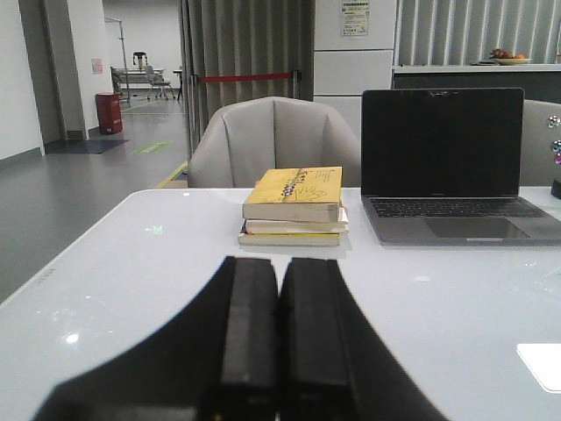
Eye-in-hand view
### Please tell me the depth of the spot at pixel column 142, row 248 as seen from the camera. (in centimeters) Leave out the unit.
65

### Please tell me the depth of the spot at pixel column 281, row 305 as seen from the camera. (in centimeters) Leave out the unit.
10

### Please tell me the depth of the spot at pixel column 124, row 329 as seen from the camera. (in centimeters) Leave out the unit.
46

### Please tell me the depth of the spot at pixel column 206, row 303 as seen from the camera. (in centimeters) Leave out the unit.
9

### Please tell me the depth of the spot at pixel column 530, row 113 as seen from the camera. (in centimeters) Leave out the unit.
110

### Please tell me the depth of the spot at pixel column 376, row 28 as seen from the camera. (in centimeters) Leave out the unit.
303

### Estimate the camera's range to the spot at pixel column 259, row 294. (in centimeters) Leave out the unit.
10

